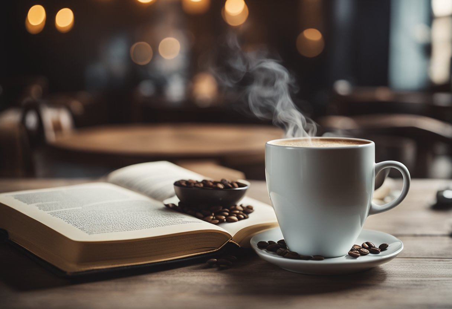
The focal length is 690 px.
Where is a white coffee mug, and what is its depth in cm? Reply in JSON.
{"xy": [325, 191], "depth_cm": 60.8}
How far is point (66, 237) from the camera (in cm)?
60.2
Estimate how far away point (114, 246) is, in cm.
60.4
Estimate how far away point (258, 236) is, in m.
0.673
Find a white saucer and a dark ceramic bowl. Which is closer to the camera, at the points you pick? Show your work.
White saucer: pixel (332, 262), depth ≈ 59.1 cm
Dark ceramic bowl: pixel (210, 195), depth ≈ 70.3 cm
Compare the depths: 59.1 < 70.3
Closer to the camera: white saucer
